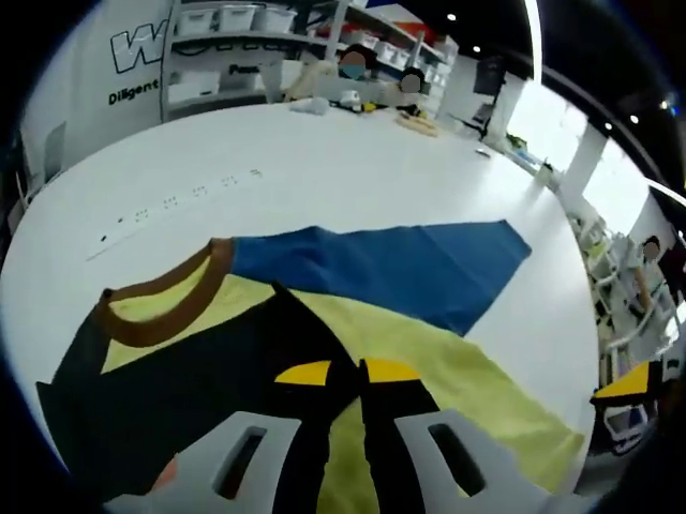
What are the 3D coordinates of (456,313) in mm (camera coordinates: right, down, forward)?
(95, 50, 182)

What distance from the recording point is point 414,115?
107.4cm

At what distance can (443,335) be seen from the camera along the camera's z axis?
152mm

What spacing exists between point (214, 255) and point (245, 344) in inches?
3.20

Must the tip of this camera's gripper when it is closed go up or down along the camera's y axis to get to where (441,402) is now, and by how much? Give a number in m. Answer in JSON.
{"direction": "down", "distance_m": 0.048}

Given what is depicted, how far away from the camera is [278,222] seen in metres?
0.220

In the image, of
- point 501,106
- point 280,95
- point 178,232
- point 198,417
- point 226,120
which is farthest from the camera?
point 501,106

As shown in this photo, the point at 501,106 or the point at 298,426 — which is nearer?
the point at 298,426

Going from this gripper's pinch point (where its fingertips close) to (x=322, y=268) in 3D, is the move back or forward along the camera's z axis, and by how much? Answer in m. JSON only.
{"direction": "forward", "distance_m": 0.057}

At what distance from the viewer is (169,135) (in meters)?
0.371

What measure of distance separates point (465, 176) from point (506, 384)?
49.7 centimetres

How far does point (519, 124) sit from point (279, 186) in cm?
552.1

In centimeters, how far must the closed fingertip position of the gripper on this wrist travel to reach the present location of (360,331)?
2.9

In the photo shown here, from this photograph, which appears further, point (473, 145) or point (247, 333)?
point (473, 145)

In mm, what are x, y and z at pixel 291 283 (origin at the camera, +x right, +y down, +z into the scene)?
(-43, 20, 165)

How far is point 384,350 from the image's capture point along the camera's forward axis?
14.4 centimetres

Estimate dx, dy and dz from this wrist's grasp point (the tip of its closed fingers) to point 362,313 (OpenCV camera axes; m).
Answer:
(0.013, -0.010, 0.037)

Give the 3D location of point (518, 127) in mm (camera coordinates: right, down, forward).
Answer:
(3646, -2766, 3275)

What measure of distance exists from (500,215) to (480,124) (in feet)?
5.598

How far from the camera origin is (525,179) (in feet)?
2.793

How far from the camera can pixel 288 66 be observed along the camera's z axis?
1.443 m

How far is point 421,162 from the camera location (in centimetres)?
46.3

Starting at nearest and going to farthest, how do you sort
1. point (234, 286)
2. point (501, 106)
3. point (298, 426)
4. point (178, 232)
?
point (298, 426) → point (234, 286) → point (178, 232) → point (501, 106)

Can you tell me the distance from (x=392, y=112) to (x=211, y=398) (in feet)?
4.249

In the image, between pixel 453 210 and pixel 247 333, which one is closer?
pixel 247 333

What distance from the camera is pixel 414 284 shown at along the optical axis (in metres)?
0.195

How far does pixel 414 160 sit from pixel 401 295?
38.5 centimetres
